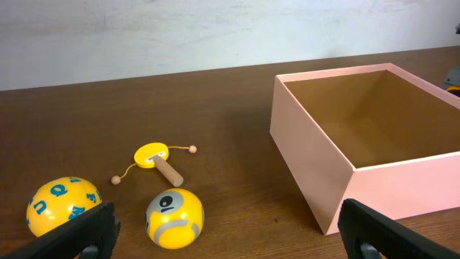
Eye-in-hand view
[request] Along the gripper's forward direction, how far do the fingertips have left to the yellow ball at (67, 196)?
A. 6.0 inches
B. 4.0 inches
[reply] B
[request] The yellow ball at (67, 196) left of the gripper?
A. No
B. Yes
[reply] B
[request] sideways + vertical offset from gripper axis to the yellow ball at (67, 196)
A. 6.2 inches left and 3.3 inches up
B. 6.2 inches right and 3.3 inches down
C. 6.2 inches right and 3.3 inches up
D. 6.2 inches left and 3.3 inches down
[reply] D
